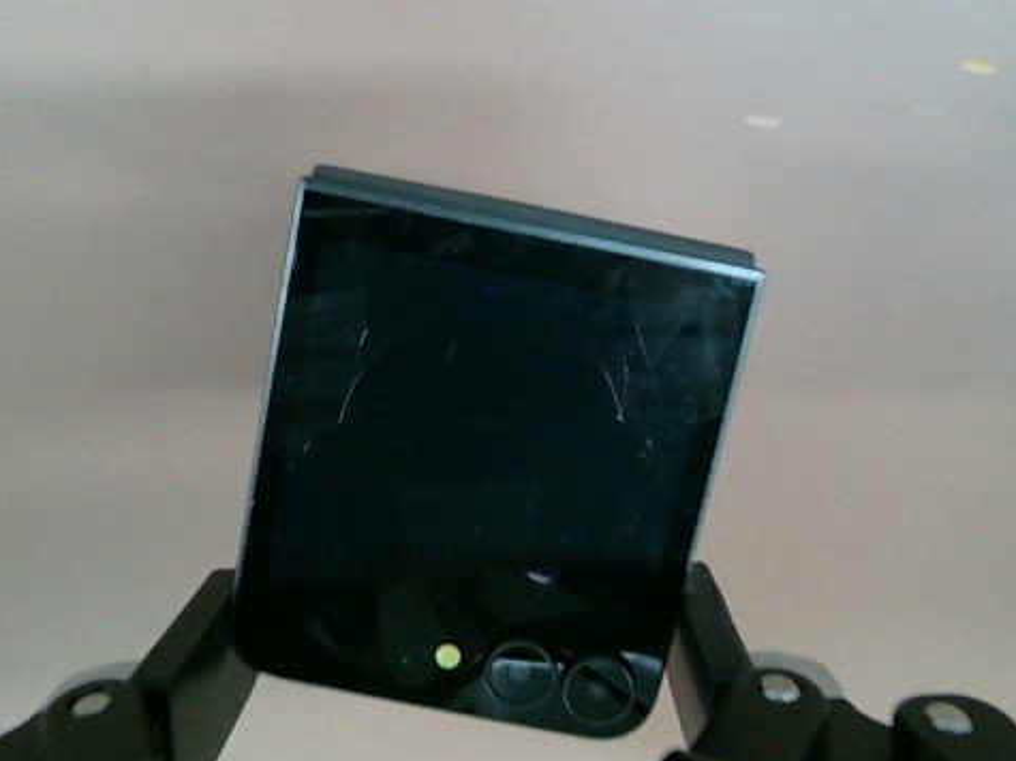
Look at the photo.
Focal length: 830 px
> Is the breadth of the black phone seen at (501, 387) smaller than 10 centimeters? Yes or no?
Yes.
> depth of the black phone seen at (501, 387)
Approx. 12.8 centimeters.
